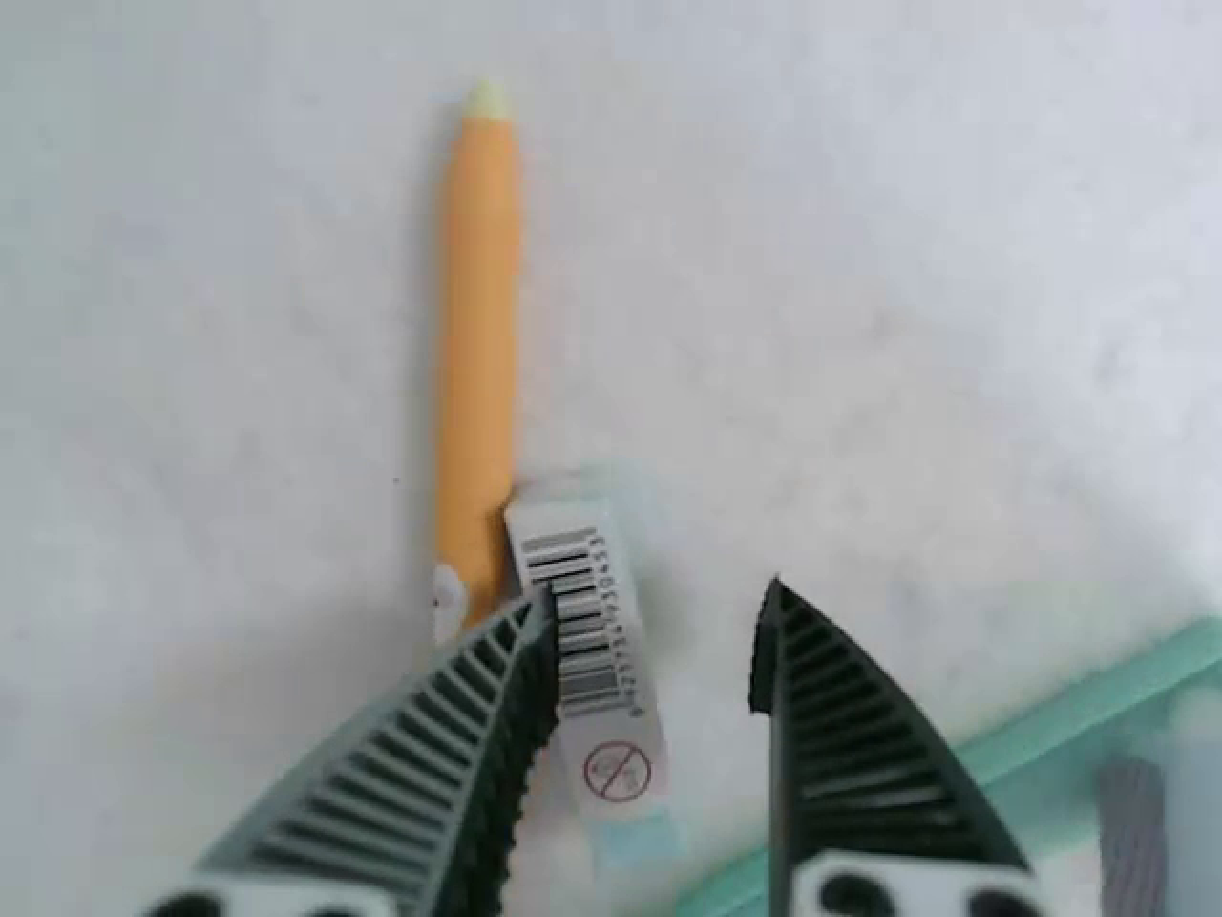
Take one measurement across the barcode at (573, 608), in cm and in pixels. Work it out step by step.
True size ≈ 3.0 cm
Edge pixels: (557, 535), (596, 713)
Size in pixels = √((596 - 557)² + (713 - 535)²) = 182 px
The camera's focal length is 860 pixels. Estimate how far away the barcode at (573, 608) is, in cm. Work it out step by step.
Distance = focal length × true size / size in pixels = 860 × 3.0 / 182 = 14.2 cm
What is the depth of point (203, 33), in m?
0.123
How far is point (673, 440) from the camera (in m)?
0.143
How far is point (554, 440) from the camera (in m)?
0.142
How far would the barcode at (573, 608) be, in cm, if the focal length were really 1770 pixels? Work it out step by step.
Distance = focal length × true size / size in pixels = 1770 × 3.0 / 182 = 29.2 cm
